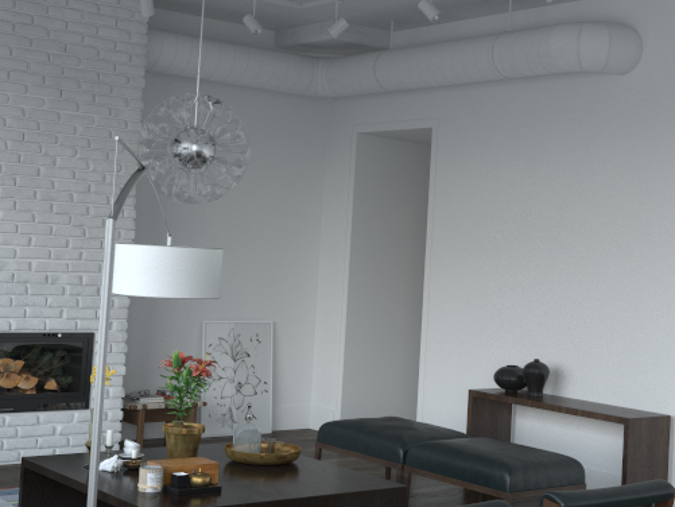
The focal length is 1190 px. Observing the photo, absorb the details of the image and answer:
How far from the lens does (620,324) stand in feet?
24.2

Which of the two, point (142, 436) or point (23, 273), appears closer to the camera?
point (23, 273)

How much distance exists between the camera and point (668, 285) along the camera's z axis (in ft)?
23.3

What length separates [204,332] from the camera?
9.36 m

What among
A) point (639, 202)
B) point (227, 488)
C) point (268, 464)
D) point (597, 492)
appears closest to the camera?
point (597, 492)

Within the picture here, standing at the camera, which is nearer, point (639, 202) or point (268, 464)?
point (268, 464)

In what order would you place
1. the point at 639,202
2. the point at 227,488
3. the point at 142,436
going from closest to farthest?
the point at 227,488
the point at 639,202
the point at 142,436

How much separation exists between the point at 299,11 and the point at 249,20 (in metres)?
0.86

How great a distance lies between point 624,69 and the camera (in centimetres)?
734

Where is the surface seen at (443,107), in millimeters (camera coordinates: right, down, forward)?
(793, -1089, 8828)

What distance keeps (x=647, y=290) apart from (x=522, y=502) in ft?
4.96

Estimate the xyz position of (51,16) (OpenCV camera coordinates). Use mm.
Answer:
(-1876, -1561, 7962)

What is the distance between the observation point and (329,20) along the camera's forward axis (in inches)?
357

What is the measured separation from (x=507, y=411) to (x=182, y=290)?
3.84m

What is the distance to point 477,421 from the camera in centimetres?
788

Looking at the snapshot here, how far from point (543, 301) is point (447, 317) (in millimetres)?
969

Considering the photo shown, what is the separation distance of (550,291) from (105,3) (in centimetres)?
358

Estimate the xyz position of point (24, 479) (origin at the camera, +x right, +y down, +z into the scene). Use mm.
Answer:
(-1499, 1082, 5958)

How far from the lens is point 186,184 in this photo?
5906 mm

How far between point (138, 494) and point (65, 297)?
312cm

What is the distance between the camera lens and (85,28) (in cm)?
808

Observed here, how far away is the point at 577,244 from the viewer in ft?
25.3

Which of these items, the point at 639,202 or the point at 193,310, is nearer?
the point at 639,202
